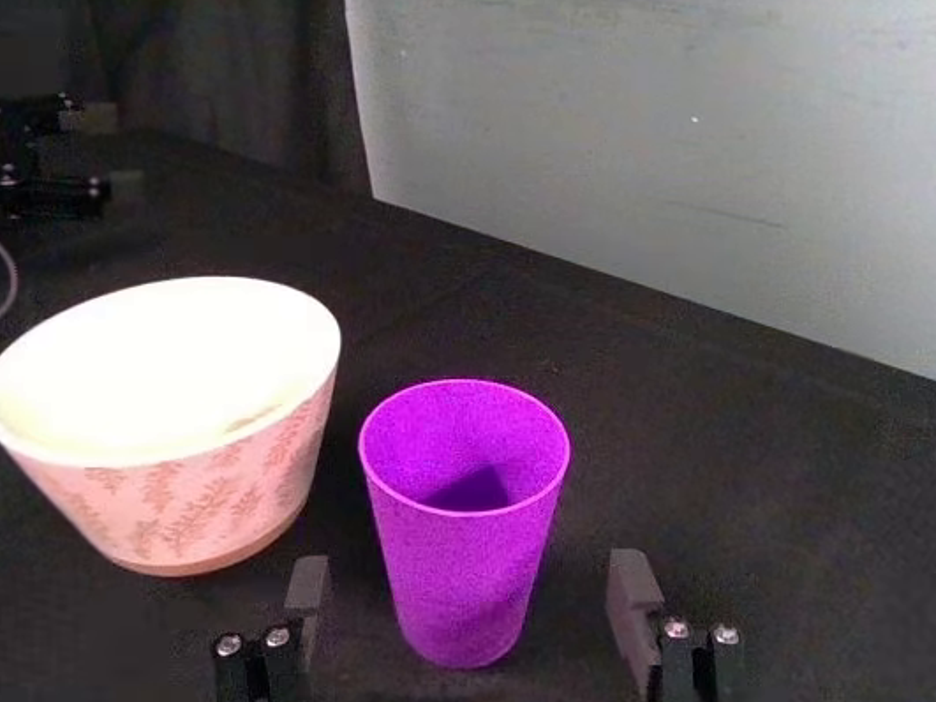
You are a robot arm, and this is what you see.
width (the cup seen at x=464, y=455)	55mm
the cup seen at x=464, y=455 distance from viewpoint	254mm
the cup seen at x=464, y=455 measured length	96mm
